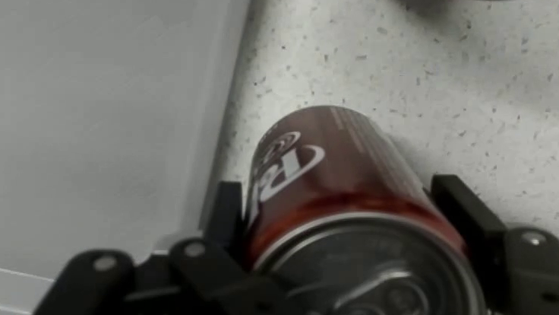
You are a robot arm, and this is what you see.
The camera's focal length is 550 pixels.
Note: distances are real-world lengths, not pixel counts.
* **pixel 408,57 → pixel 197,44 length:** 9.0 centimeters
* **sensor-to-pixel 60,311 distance:** 9.8 centimeters
* **pixel 408,57 depth (from camera):** 24.0 centimeters
* **point-to-point distance pixel 60,311–pixel 322,55:** 16.7 centimeters
